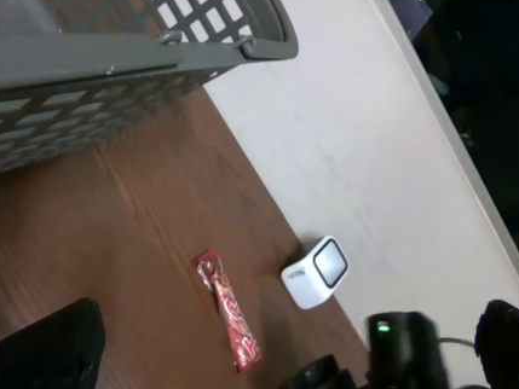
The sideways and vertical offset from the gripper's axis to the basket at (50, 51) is 2.9 in left and 2.2 in up.
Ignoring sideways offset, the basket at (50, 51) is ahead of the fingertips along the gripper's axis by 2.3 in.
